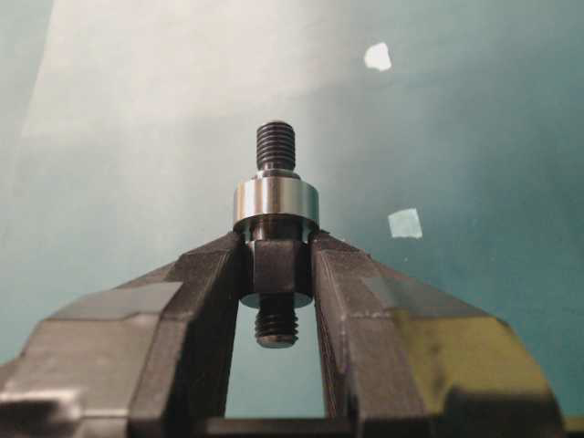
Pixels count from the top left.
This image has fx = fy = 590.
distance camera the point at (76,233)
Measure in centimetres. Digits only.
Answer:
24.6
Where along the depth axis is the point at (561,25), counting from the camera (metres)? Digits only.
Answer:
0.216
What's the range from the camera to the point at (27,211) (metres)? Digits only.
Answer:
0.257
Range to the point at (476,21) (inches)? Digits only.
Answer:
8.9
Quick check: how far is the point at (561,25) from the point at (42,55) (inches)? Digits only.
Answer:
9.2
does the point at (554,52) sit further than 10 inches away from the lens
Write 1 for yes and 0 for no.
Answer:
0
